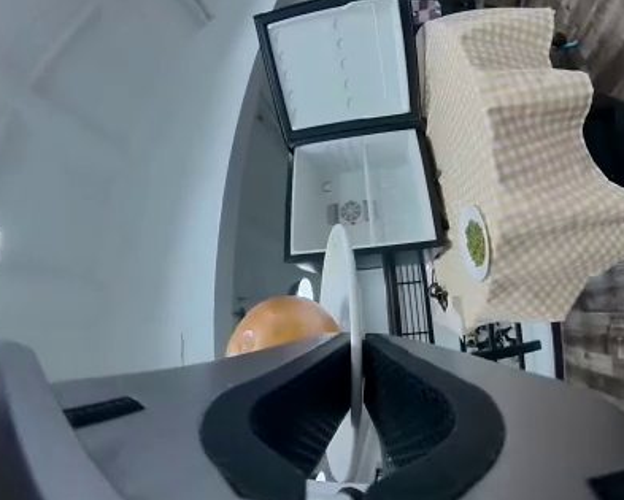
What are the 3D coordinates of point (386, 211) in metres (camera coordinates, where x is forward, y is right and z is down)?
(0.876, 0.283, -0.144)

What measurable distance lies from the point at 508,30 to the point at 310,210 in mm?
772

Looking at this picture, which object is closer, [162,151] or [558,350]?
[558,350]

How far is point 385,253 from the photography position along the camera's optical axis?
0.648 metres

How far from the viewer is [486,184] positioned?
326 mm

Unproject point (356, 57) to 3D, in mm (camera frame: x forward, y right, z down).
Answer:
(562, 110, -559)

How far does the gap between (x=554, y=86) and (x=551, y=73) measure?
3.2cm

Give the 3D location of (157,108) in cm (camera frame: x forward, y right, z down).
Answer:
(257.6, -203.1, -169.6)

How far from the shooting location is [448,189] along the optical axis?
563 mm

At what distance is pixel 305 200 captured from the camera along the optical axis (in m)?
0.838

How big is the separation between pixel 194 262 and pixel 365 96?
177.2 centimetres

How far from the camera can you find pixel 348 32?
518 mm

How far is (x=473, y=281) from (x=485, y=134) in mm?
319

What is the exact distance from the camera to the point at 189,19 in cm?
272.2

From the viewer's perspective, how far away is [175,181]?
7.198ft

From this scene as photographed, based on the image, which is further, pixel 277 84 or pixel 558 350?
pixel 558 350

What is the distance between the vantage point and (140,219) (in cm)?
225.1

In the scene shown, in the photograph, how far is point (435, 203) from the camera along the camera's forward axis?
620 mm

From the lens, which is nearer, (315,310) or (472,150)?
(315,310)

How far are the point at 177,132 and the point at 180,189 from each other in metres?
0.798

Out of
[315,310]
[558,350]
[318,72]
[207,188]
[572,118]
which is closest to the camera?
[315,310]

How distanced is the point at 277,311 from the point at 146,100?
3568 millimetres

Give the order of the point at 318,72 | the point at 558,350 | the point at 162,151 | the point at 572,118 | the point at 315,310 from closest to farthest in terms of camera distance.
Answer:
the point at 315,310 → the point at 572,118 → the point at 318,72 → the point at 558,350 → the point at 162,151
